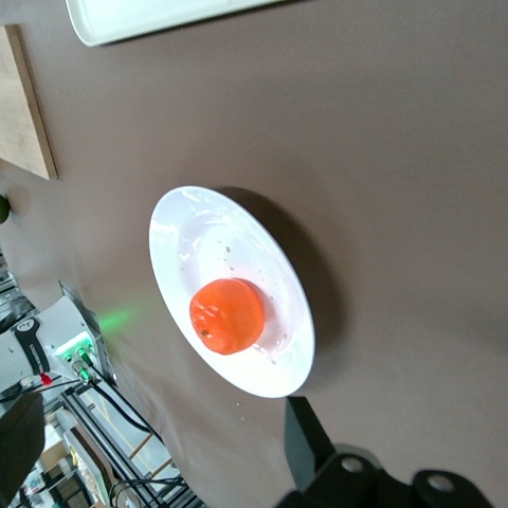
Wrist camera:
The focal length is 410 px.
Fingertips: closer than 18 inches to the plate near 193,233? yes
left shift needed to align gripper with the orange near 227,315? no
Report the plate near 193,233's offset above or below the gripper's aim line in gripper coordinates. up: 2.1 inches
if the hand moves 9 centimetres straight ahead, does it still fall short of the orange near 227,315 yes
